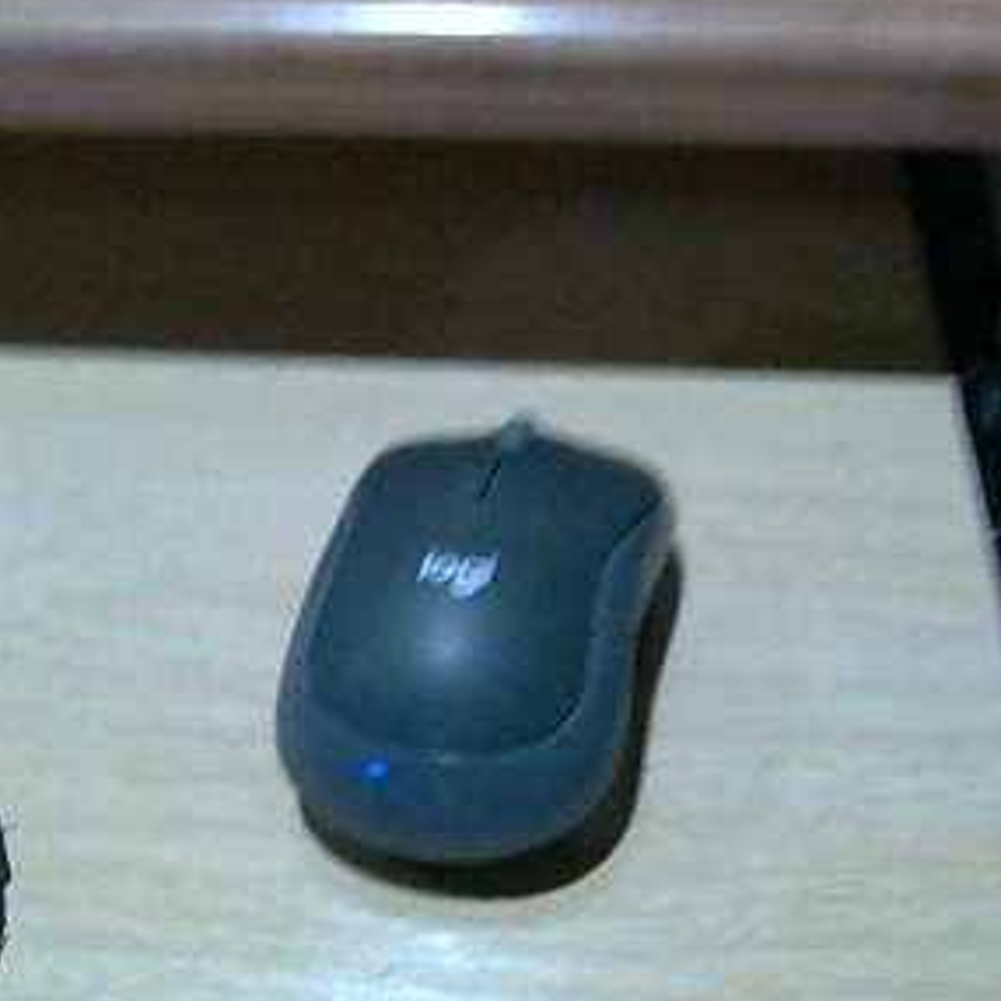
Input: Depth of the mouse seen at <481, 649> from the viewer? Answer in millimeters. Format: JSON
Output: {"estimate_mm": 221}
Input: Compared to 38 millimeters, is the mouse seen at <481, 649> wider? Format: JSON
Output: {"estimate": true}
